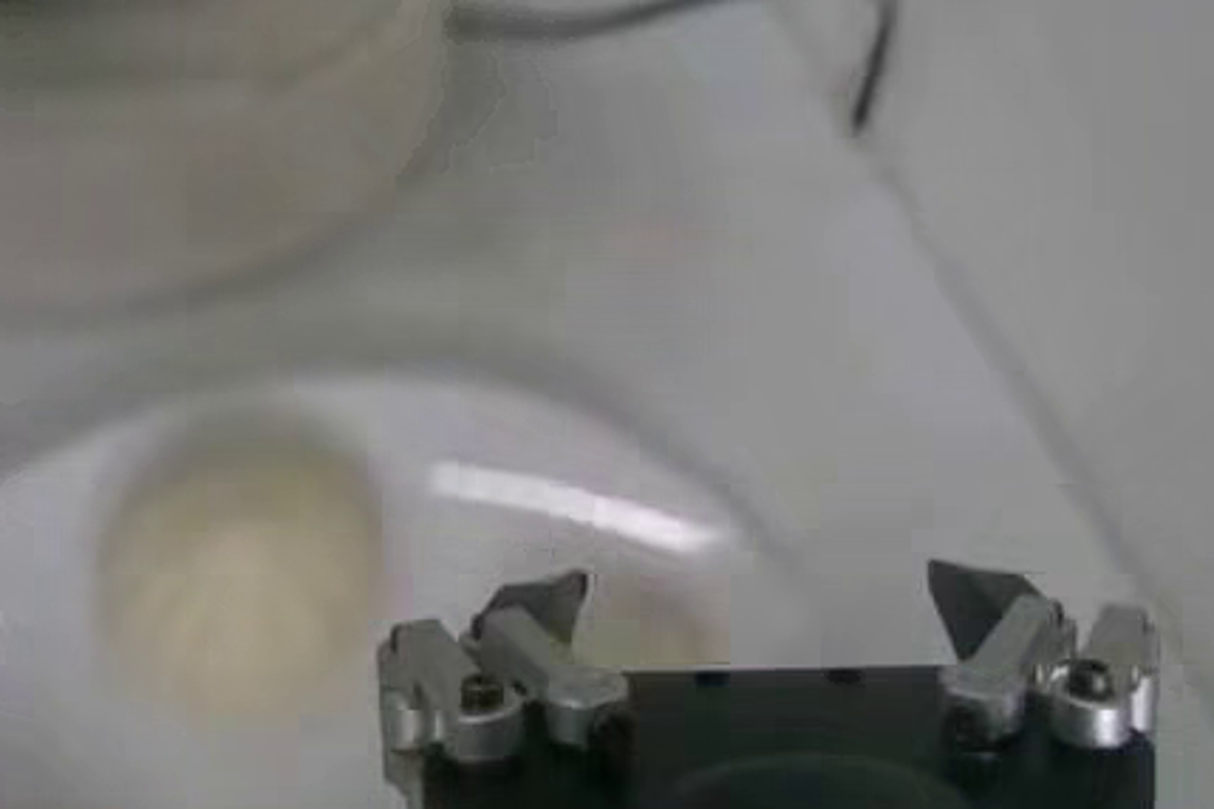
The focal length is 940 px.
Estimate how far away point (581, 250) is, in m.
0.425
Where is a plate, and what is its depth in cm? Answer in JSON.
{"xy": [564, 502], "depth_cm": 34.2}
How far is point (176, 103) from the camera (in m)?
0.267
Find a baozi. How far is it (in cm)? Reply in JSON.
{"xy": [236, 558], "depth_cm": 30.4}
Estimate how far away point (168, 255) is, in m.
0.332
